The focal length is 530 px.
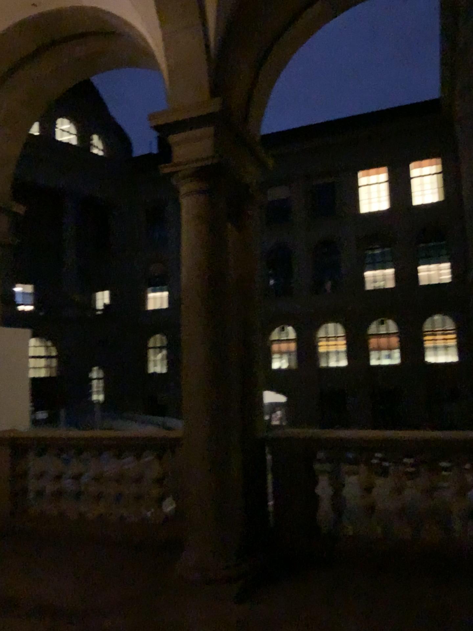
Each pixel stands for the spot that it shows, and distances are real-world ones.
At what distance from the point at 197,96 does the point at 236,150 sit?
21.8 inches

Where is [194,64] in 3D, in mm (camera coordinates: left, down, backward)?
(312, -1865, -4023)

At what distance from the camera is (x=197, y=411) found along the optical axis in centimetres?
382

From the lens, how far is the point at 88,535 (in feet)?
16.4

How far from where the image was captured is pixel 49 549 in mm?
4625

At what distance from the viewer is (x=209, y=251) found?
3979 millimetres

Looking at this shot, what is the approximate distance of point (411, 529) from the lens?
396 centimetres

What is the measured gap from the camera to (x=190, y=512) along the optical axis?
3.98 m

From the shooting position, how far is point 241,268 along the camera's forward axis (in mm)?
4496

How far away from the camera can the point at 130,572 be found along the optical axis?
4.05 metres

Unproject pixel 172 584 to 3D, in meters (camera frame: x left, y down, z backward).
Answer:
(0.44, 1.94, -3.71)

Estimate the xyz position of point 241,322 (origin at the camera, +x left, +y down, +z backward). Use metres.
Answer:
(-0.05, 0.12, -4.44)

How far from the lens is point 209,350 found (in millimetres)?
3848

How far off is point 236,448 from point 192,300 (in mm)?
1246

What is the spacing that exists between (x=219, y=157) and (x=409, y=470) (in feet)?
9.22
